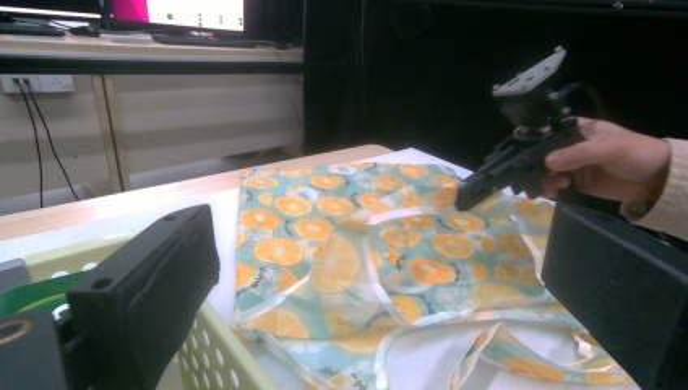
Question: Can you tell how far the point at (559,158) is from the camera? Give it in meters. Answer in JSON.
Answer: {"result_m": 0.304}

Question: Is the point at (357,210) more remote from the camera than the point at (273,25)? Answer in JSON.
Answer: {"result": false}

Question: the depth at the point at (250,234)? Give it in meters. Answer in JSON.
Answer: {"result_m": 0.368}

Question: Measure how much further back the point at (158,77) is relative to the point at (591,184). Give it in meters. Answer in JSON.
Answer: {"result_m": 1.054}

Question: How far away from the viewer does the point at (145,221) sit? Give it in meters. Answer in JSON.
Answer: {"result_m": 0.387}

